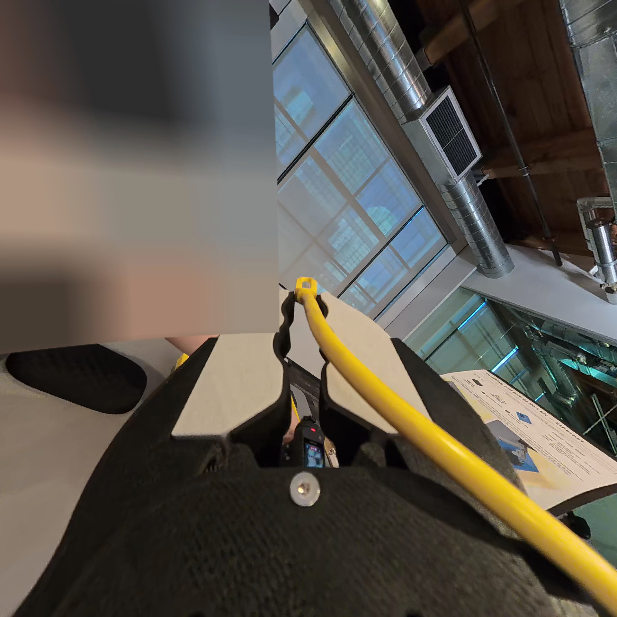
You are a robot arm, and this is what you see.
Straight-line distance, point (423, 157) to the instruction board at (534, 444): 9 feet.
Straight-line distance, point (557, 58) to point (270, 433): 10 feet.
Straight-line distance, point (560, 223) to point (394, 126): 7 feet.
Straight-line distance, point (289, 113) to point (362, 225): 5 feet.
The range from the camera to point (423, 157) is 8 feet.
